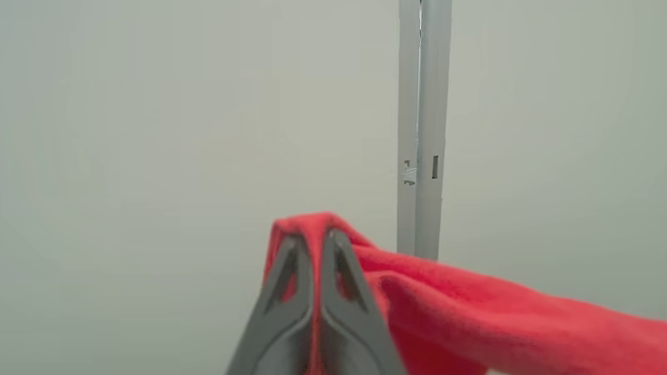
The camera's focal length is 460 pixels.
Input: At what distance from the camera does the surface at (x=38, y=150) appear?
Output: 50.5 centimetres
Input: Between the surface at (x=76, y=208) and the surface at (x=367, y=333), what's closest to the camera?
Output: the surface at (x=367, y=333)
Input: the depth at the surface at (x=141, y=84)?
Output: 52.5 centimetres
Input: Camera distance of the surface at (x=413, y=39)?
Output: 61.0 centimetres
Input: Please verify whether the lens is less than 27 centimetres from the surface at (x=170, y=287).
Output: no
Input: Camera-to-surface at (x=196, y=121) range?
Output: 55.4 centimetres
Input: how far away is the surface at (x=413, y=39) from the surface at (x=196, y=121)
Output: 29.7 centimetres
